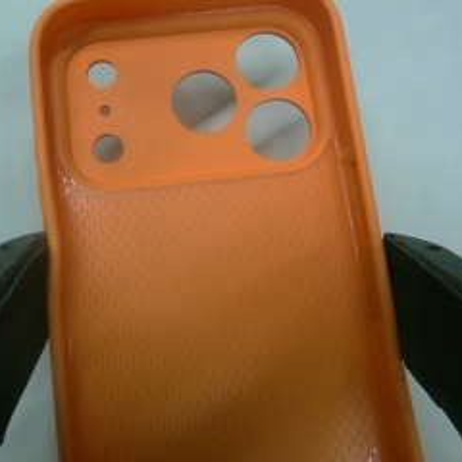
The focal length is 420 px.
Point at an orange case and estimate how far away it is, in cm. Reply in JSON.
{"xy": [226, 355], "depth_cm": 8.7}
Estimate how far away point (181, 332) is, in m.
0.09
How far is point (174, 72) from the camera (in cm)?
9.7
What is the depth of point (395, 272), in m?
0.08
